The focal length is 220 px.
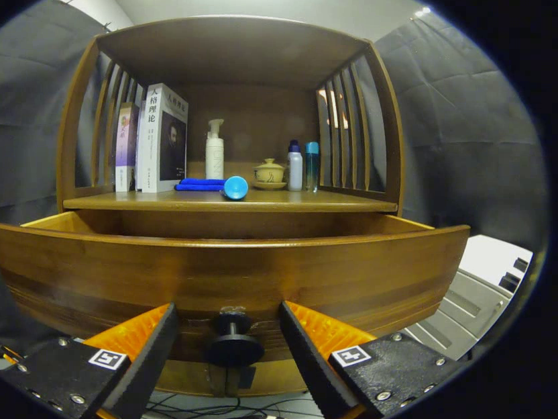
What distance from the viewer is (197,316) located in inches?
5.20

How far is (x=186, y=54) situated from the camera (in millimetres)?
345

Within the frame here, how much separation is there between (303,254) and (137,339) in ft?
0.38

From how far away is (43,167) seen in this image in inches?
18.08

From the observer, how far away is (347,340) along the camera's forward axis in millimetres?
90

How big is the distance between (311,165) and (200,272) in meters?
0.48

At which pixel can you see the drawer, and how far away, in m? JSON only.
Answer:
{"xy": [226, 275], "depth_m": 0.132}

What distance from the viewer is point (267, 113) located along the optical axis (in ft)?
1.98

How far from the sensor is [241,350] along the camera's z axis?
104 millimetres

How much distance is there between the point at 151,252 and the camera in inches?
4.64

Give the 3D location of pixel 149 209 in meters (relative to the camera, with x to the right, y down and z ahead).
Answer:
(-0.164, 0.000, 0.245)

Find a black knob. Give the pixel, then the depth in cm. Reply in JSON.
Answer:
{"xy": [233, 348], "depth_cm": 10.3}

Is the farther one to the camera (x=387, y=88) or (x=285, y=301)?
(x=387, y=88)

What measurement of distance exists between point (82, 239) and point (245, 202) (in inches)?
7.72

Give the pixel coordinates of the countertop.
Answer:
[229, 199]

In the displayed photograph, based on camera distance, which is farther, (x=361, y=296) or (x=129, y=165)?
(x=129, y=165)

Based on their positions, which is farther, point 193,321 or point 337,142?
point 337,142

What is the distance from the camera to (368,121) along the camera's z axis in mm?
404

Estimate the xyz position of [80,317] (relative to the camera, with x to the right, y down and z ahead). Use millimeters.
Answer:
(-165, 112, 108)

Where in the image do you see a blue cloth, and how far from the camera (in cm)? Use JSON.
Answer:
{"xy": [201, 182], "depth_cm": 44.7}

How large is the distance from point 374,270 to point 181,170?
48.8 cm
